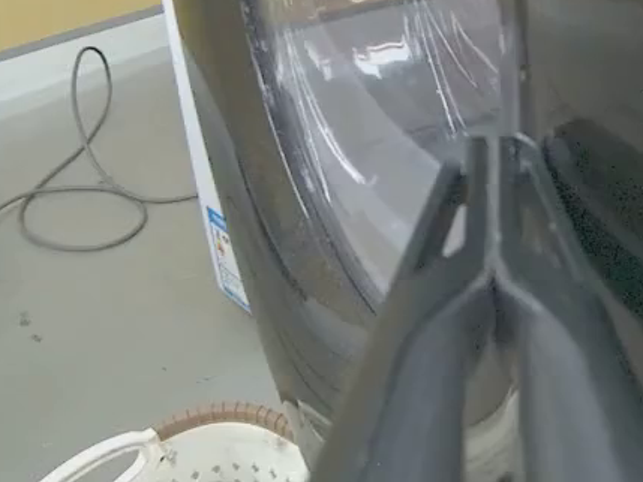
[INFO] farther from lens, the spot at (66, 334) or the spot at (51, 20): the spot at (51, 20)
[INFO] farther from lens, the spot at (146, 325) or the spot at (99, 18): the spot at (99, 18)
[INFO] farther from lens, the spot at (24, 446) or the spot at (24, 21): the spot at (24, 21)
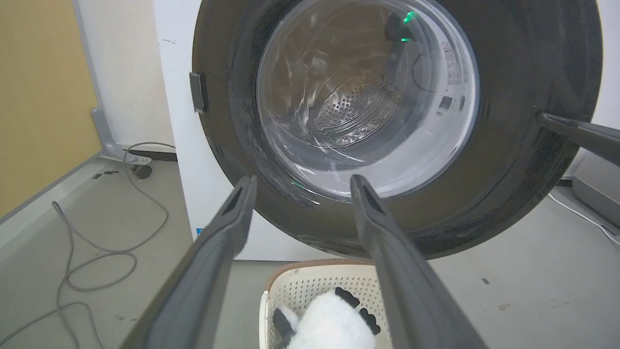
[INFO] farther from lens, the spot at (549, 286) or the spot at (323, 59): the spot at (549, 286)
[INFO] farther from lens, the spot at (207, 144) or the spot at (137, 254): the spot at (137, 254)
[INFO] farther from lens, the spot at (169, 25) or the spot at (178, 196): the spot at (178, 196)
